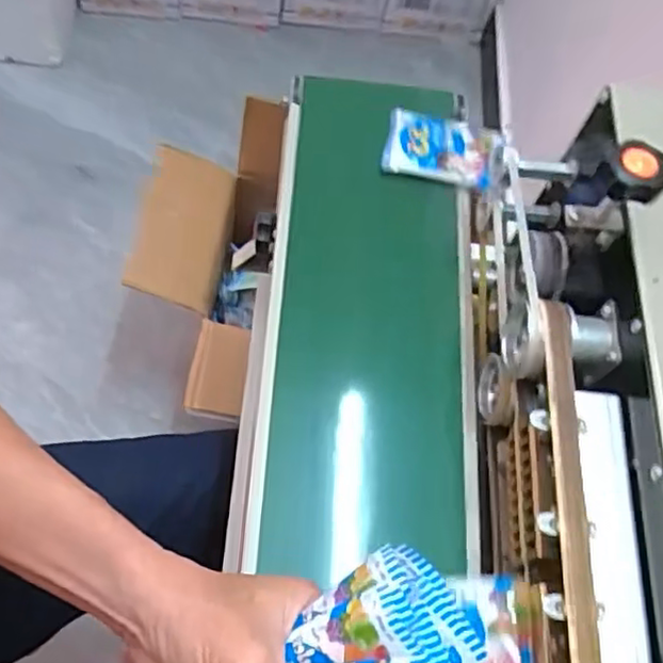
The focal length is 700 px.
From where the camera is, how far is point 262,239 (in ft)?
1.999

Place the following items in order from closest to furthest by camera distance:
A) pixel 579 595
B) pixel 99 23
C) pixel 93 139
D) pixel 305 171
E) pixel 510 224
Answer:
pixel 579 595 → pixel 510 224 → pixel 305 171 → pixel 93 139 → pixel 99 23

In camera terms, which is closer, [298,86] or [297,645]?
[297,645]

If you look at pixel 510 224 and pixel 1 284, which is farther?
pixel 1 284

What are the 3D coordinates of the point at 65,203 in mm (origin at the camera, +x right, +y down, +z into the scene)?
(-504, -241, 1300)

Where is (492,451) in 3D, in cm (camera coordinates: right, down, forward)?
(11.1, 8.6, 50.5)

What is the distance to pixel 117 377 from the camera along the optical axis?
1.123 meters

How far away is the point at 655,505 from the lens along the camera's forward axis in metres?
0.388

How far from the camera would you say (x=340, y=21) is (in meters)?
1.556

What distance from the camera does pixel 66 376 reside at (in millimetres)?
1133

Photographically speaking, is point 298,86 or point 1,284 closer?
point 298,86

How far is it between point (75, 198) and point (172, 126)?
9.42 inches

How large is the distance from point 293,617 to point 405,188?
49.6 cm

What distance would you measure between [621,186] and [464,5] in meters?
1.249

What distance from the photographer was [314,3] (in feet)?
4.996

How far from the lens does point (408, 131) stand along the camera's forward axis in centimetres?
59.6

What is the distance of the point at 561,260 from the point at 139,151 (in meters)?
1.051

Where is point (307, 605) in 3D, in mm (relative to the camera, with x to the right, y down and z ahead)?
(-12, 137, 340)

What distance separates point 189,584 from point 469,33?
4.833 ft

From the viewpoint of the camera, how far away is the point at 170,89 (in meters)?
1.407

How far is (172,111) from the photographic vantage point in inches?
54.72

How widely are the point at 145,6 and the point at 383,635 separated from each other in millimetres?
1470

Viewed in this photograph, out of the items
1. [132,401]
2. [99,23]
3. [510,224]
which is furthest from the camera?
[99,23]
